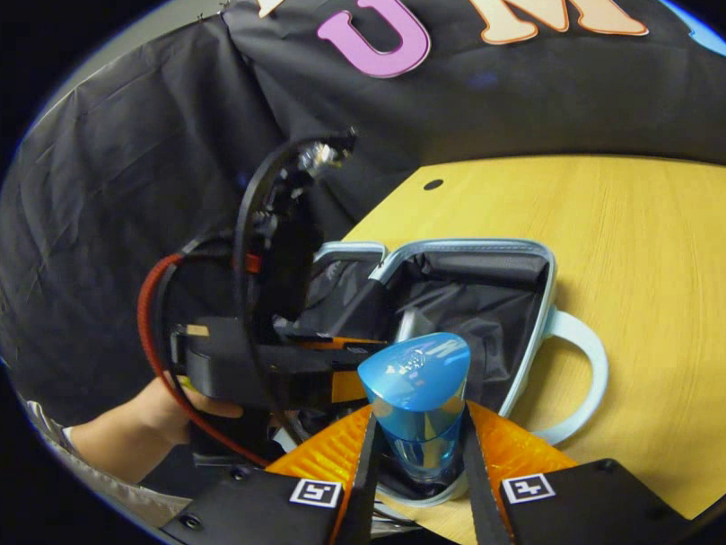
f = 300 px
Question: Distance of the surface at (526, 127) from the lens (millimeters)? No need to be exact.
Answer: approximately 495 mm

Question: depth of the suitcase near (463, 245)
Use millimeters. No need to be exact.
Answer: approximately 357 mm

Question: What's the distance to the blue bottle from the camera position (millimeters)? No need to be exact.
Answer: approximately 93 mm

